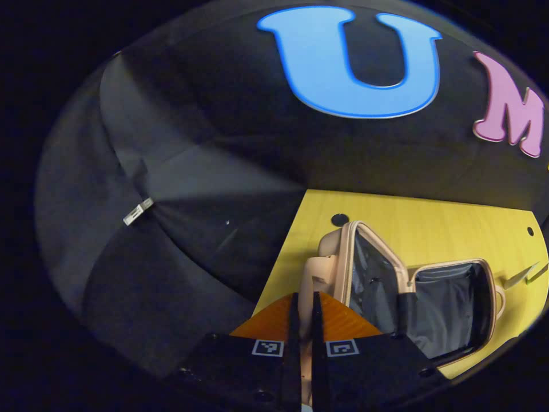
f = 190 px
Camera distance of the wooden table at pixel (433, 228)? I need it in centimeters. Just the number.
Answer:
33.9
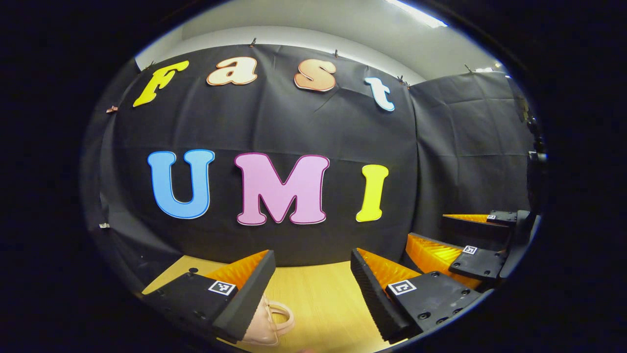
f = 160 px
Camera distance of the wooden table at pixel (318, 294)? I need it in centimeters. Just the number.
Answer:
49.4
